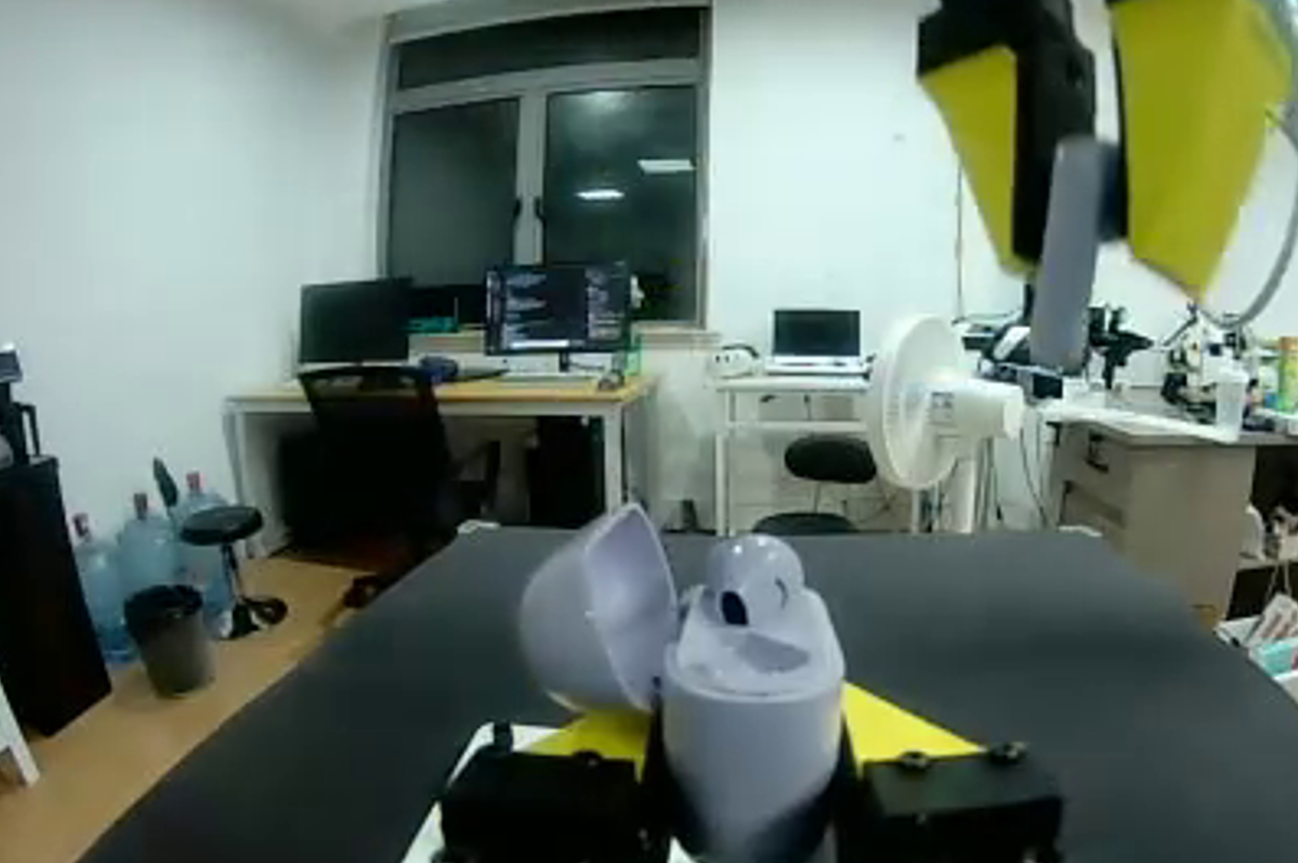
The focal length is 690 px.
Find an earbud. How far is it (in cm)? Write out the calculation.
Location: (756, 570)
Edge pixels: (707, 581), (802, 581)
Span in pixels = 802 - 707 = 95 px
True span ~ 1.5 cm
Distance = focal length * true span / span in pixels = 690 * 1.5 / 95 = 10.9 cm
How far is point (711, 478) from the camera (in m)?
2.811
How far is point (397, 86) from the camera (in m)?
2.882
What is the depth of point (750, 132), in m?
2.758
